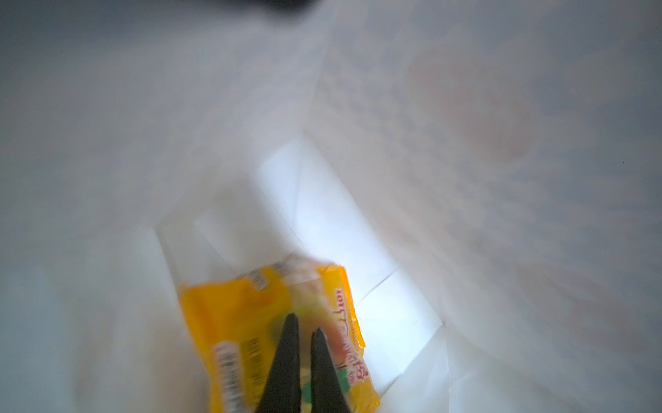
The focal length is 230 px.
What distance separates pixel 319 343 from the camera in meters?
0.082

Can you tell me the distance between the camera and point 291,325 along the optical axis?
90mm

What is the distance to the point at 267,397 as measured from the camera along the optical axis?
6.1cm
